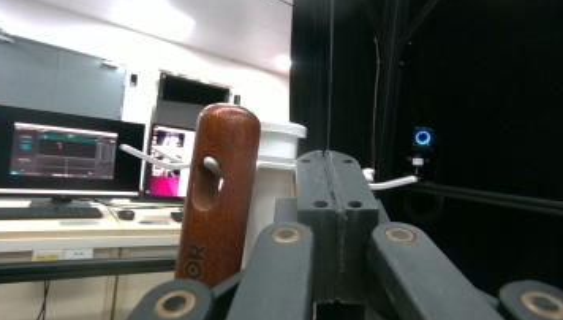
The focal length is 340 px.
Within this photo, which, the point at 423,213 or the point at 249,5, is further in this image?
the point at 249,5

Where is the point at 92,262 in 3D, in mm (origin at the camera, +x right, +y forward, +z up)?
(-487, 897, -263)

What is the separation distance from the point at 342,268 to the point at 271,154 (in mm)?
54

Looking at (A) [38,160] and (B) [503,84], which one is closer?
(B) [503,84]

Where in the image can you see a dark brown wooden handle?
[217,189]

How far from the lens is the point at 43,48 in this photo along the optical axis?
351.8 centimetres

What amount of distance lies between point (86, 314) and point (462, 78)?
1.597 metres

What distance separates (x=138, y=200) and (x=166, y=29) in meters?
3.038

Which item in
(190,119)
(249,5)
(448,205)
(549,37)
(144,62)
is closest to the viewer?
(549,37)

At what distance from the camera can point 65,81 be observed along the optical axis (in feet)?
11.865

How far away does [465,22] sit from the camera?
48.26 inches

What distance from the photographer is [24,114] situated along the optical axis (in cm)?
138.1

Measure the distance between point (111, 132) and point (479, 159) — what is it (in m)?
1.508

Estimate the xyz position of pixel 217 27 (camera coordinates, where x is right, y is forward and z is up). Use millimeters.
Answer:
(-731, 3944, 1515)

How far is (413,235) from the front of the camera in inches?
2.82

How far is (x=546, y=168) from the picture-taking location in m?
1.003

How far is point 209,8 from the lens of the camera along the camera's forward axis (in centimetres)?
360.2

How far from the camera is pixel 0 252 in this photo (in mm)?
1046
